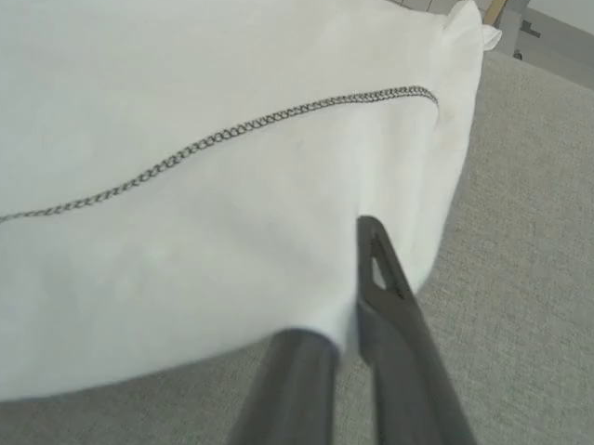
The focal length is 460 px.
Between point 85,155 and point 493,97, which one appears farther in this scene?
point 493,97

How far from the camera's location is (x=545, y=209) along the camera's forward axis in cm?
23.6

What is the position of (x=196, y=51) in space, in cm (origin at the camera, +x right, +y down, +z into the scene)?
(-5.3, -9.1, 24.1)

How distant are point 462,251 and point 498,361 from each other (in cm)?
5.1

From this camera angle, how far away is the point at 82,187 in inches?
7.28

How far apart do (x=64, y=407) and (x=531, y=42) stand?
1.023 m

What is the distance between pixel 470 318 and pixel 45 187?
183 mm

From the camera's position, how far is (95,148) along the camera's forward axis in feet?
0.648

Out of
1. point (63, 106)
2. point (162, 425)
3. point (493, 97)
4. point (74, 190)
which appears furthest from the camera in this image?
point (493, 97)

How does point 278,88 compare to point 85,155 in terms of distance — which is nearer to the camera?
point 85,155

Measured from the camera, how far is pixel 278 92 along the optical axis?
0.219 metres

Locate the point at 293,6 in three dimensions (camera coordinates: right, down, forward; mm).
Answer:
(-2, -133, 273)

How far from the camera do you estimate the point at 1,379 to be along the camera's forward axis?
13.7cm

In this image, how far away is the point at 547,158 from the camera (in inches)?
10.15

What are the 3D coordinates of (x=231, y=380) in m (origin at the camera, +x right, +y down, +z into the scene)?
(-0.023, 0.056, 0.170)

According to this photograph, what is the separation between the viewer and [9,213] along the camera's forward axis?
0.175 meters

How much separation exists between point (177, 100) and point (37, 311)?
0.114 metres

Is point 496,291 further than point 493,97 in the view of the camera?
No

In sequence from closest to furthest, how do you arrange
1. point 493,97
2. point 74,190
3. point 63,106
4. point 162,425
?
point 162,425
point 74,190
point 63,106
point 493,97

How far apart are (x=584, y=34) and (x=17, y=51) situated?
0.990 m

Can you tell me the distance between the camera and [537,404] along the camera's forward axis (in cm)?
18.3

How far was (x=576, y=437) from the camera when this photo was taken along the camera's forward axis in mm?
180

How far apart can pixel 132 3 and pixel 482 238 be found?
0.233 m
